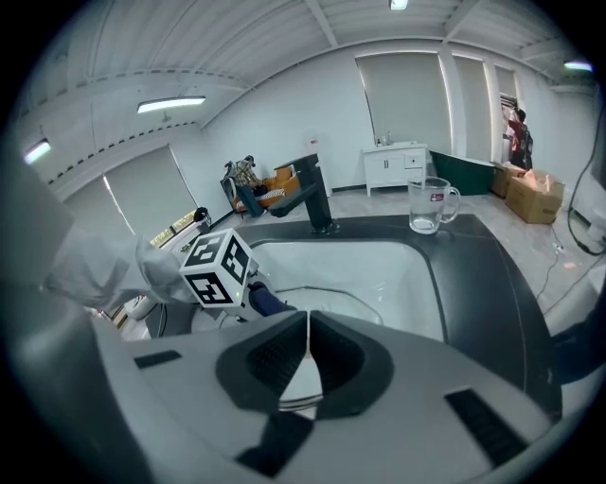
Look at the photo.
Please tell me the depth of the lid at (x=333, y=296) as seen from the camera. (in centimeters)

Approximately 34.5 cm.

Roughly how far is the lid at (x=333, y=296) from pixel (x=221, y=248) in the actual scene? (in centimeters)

Approximately 28.4 cm.

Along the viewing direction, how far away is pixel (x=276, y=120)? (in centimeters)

Approximately 232.1 cm.

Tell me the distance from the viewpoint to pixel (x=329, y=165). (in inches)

Approximately 103.4 in.

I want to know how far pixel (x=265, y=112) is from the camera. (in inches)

Approximately 89.2 in.

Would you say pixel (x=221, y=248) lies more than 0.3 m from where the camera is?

No.

